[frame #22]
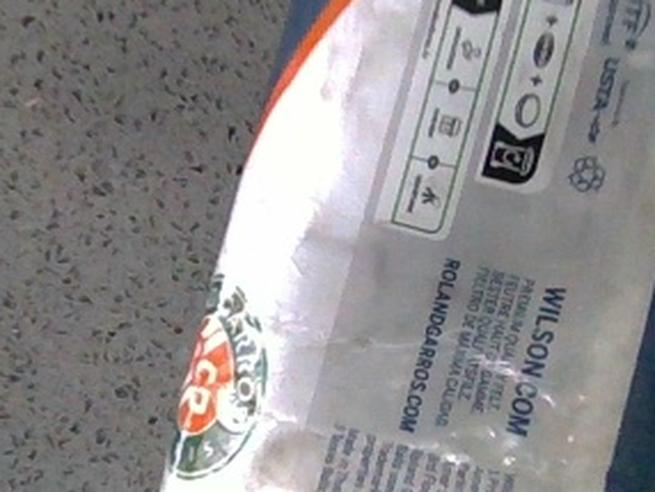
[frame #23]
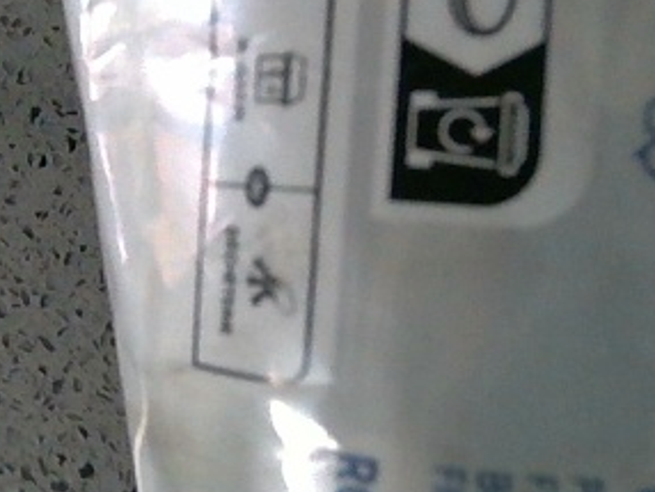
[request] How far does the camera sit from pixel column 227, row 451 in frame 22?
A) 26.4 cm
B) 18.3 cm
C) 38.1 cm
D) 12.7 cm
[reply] D)
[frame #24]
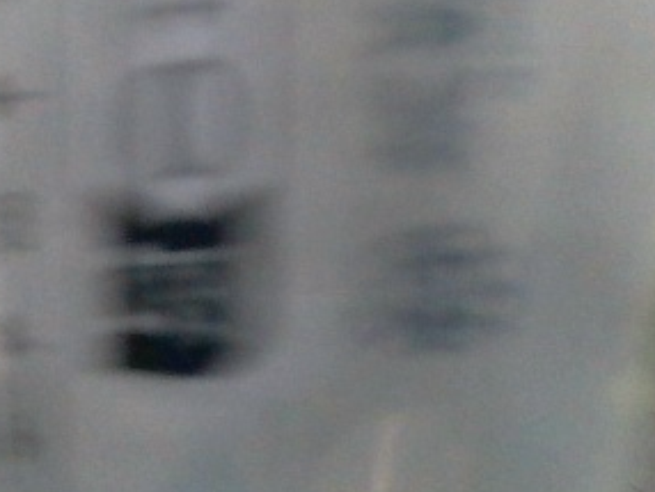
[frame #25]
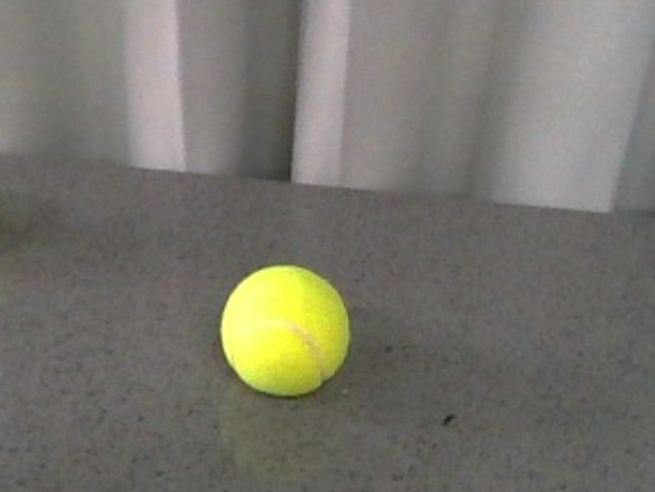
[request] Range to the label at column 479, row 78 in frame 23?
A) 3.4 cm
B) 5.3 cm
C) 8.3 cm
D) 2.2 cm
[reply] B)
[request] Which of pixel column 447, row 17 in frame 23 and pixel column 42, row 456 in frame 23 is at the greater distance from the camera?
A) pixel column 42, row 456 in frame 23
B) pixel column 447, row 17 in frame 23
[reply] A)
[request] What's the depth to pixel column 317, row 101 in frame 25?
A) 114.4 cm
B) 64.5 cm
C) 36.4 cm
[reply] B)
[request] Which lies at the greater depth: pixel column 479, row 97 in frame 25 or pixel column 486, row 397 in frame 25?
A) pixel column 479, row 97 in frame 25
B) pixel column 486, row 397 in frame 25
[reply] A)
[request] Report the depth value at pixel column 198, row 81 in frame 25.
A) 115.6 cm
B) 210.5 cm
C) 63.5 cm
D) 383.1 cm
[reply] C)
